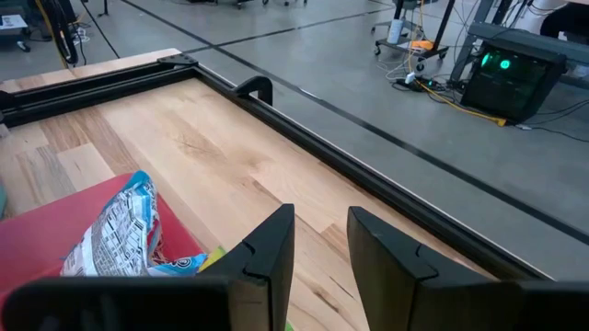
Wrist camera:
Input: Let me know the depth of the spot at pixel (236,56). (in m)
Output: 3.142 metres or so.
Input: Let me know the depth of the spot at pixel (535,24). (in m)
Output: 2.770 metres or so.
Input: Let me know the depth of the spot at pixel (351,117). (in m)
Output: 2.320 metres or so.
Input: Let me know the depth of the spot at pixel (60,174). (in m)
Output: 0.375 metres or so.
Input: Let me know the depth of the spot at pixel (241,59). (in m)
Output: 3.083 metres or so.
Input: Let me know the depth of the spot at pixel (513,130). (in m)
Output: 2.311 metres or so.
